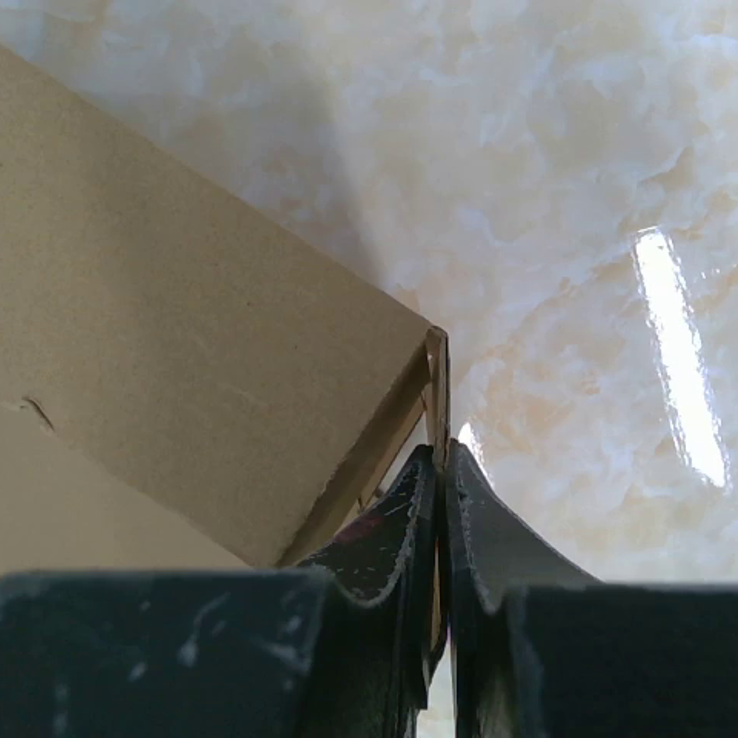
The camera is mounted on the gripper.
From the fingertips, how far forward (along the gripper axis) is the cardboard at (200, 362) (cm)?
1.2 centimetres.
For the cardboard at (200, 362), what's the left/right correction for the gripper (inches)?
That's 2.2 inches left.
